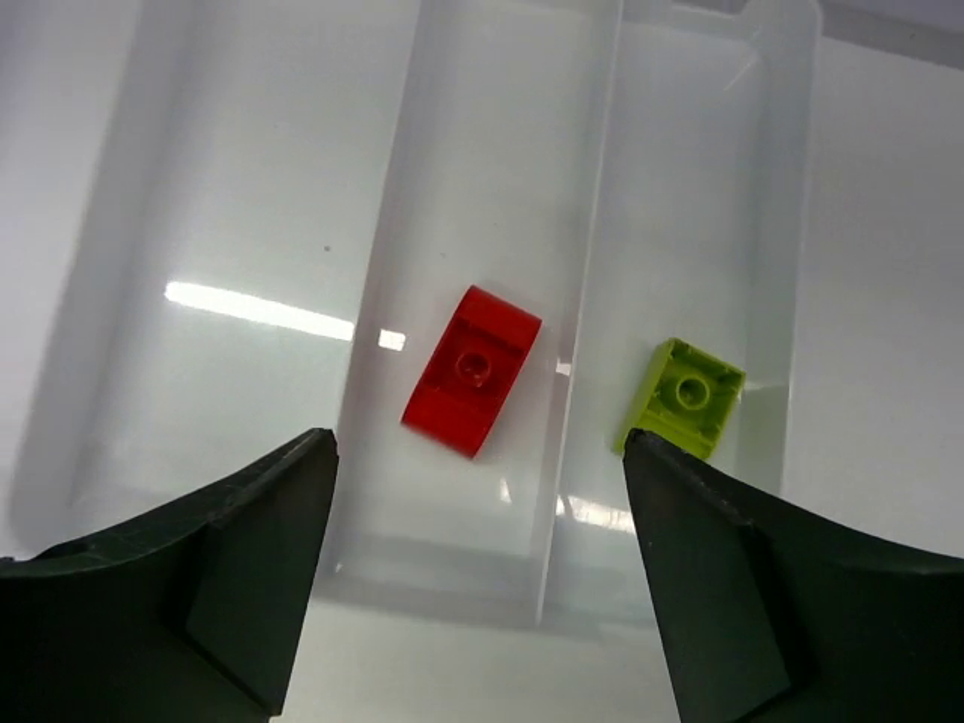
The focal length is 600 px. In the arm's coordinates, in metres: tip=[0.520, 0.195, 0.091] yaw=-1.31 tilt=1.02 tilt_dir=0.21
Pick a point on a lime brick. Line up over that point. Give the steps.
Lime brick: at (686, 395)
Where the gripper would land: (467, 446)
Gap right in the picture ~ 0.083 m
Gap up in the picture ~ 0.018 m
Picture right, in the arm's axes = (cos(yaw), sin(yaw)) = (cos(-1.31), sin(-1.31)) = (0.258, -0.966)
Picture up, in the arm's axes = (-sin(yaw), cos(yaw)) = (0.966, 0.258)
Move = gap right * picture right + gap up * picture up = 0.083 * (0.258, -0.966) + 0.018 * (0.966, 0.258) = (0.039, -0.076) m
New position = tip + move = (0.520, 0.195) + (0.039, -0.076) = (0.559, 0.119) m
Length of the move = sqrt(0.039**2 + (-0.076)**2) = 0.085 m
Lined up before the move (within 0.02 m)? 0.085 >= 0.02, so no
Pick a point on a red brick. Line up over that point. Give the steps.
Red brick: at (472, 369)
Where the gripper would land: (467, 446)
Gap right in the picture ~ 0.002 m
Gap up in the picture ~ 0.028 m
Picture right, in the arm's axes = (cos(yaw), sin(yaw)) = (cos(-1.31), sin(-1.31)) = (0.258, -0.966)
Picture up, in the arm's axes = (-sin(yaw), cos(yaw)) = (0.966, 0.258)
Move = gap right * picture right + gap up * picture up = 0.002 * (0.258, -0.966) + 0.028 * (0.966, 0.258) = (0.028, 0.005) m
New position = tip + move = (0.520, 0.195) + (0.028, 0.005) = (0.548, 0.200) m
Length of the move = sqrt(0.028**2 + 0.005**2) = 0.028 m
Lined up before the move (within 0.02 m)? 0.028 >= 0.02, so no
